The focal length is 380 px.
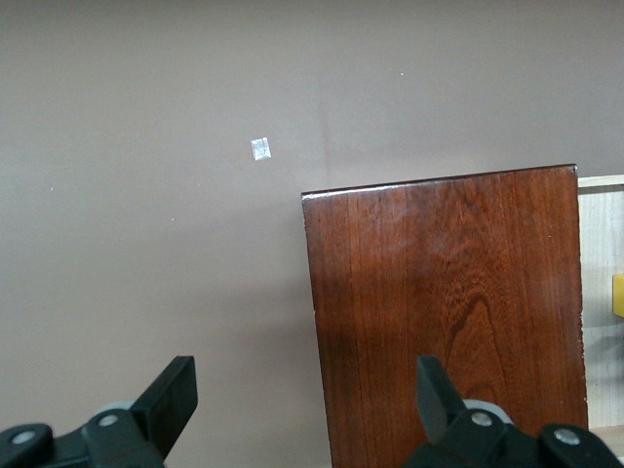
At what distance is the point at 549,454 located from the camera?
0.091m

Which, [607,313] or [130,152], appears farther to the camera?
[130,152]

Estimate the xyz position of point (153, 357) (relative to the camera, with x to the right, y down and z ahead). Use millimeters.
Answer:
(-250, 184, 581)

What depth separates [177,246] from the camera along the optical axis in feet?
1.855

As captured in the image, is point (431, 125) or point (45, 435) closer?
point (45, 435)

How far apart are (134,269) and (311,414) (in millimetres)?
353

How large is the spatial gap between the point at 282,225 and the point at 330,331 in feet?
0.779

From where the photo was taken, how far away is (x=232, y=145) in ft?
1.809

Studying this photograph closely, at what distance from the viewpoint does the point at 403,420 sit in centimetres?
36.6

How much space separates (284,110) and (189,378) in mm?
465

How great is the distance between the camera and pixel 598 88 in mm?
542

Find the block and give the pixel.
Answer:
(617, 294)

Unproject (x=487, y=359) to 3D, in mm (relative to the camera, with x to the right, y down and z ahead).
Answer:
(165, 116, 361)

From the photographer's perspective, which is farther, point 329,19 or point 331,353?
point 329,19

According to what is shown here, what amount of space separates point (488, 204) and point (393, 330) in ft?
0.483

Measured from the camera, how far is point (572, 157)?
1.810 feet

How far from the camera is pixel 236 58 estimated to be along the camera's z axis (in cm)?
54.0

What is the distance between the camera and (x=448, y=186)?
0.347 metres
